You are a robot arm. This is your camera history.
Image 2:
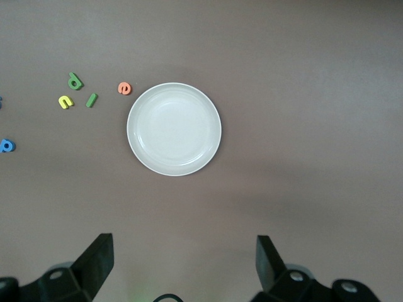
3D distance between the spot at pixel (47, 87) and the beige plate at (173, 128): 281 mm
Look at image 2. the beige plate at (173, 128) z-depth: 532 mm
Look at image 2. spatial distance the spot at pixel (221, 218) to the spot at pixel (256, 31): 422 mm
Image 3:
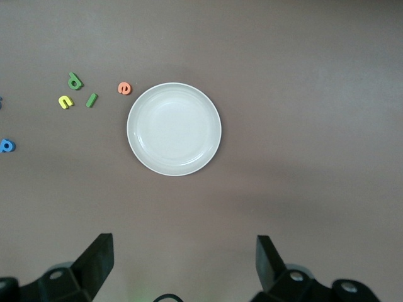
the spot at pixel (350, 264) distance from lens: 613 mm
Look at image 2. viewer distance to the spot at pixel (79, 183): 563 mm
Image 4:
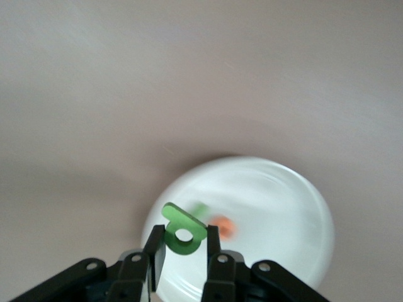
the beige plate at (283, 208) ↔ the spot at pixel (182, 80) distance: 176 mm
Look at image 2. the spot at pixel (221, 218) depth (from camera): 585 mm
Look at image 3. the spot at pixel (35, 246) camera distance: 599 mm
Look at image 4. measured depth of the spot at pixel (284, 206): 271 mm
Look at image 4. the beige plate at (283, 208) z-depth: 271 mm
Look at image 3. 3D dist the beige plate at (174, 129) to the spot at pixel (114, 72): 172 mm
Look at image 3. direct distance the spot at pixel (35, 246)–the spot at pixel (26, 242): 23 mm
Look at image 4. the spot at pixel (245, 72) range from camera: 245 mm
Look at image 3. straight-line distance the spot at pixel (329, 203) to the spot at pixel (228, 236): 254 mm
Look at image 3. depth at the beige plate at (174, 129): 532 mm
